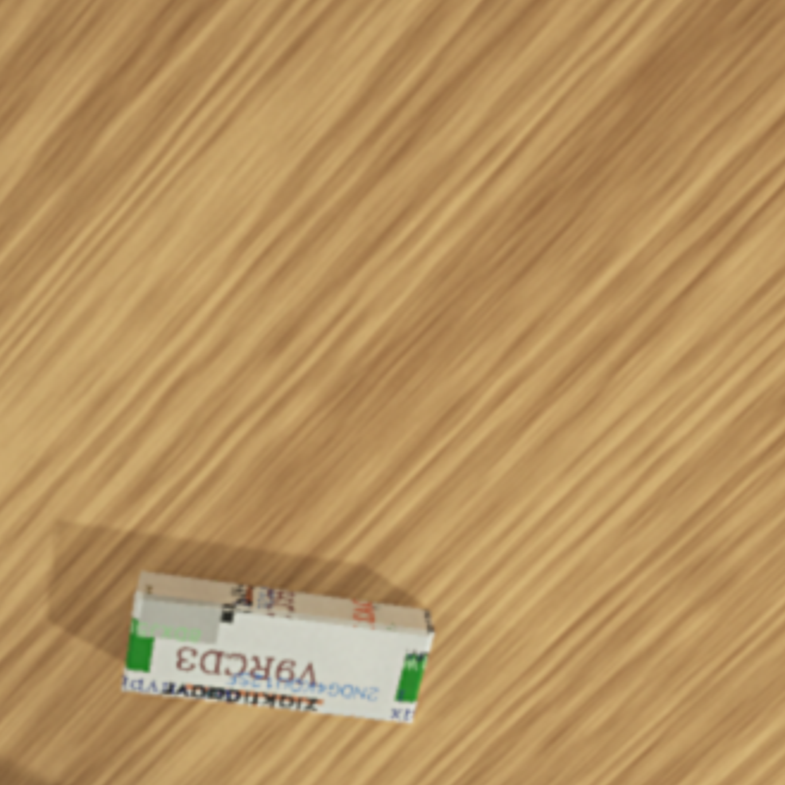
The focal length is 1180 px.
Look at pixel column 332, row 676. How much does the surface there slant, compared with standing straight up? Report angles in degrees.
90 degrees

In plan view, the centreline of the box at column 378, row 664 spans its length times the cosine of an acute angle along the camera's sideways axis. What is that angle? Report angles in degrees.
12 degrees

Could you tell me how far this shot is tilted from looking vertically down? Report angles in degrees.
20 degrees

